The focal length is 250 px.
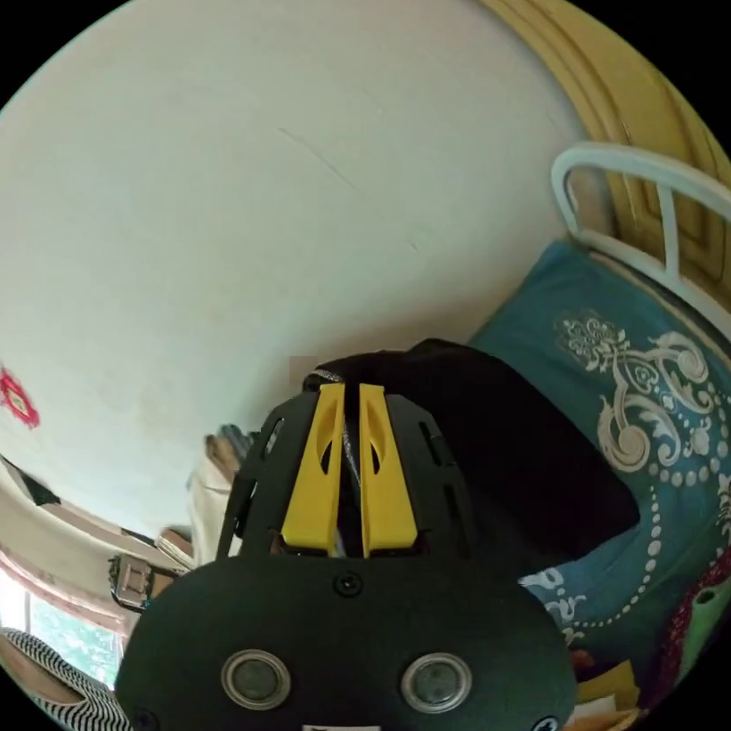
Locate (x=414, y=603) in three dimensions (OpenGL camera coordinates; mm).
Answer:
(11, -49, -37)

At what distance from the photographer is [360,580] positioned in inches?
1.63

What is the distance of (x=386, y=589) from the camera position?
0.129 ft

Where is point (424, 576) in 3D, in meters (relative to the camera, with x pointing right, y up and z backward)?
(0.014, -0.046, -0.042)

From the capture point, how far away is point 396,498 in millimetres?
67

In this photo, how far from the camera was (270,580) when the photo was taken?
0.126ft

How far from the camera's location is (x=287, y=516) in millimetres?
59

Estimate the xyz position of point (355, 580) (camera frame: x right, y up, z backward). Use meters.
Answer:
(-0.001, -0.046, -0.042)

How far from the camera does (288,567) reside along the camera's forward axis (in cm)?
4.2

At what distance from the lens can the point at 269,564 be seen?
42 millimetres

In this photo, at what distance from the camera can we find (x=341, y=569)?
4.3cm

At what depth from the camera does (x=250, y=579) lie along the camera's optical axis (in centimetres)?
3.8
